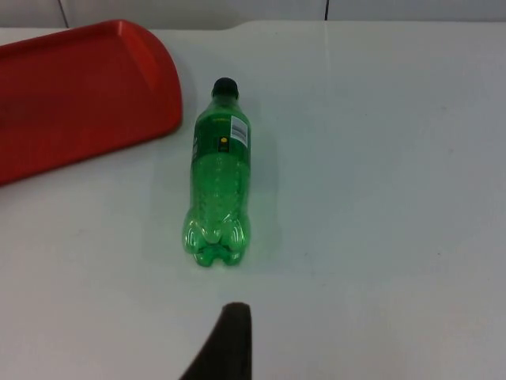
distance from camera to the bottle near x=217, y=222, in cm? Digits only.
42.6
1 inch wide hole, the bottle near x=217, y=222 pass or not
No
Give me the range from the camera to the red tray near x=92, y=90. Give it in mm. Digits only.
621
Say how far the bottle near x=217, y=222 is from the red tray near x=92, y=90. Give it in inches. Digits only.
12.1
